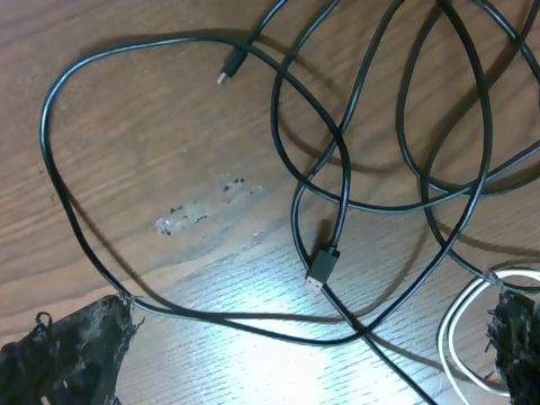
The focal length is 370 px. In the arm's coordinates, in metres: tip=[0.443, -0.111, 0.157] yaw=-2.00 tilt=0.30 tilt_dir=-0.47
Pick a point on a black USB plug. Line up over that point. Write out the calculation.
Black USB plug: pixel (320, 271)
Going straight down, the gripper lands at: (301, 220)
Error right in the picture ≈ 0.014 m
Error up in the picture ≈ -0.034 m
Picture right, in the arm's axes = (cos(yaw), sin(yaw)) = (cos(-2.00), sin(-2.00)) = (-0.416, -0.909)
Picture up, in the arm's axes = (-sin(yaw), cos(yaw)) = (0.909, -0.416)
Move = error right × picture right + error up × picture up = 0.014 × (-0.416, -0.909) + (-0.034) × (0.909, -0.416) = (-0.037, 0.001) m
Goal = tip + move = (0.443, -0.111) + (-0.037, 0.001) = (0.406, -0.110) m
Distance to move = √((-0.037)² + 0.001²) = 0.037 m
Already lined up (within 0.02 m)? 0.037 ≥ 0.02, so no
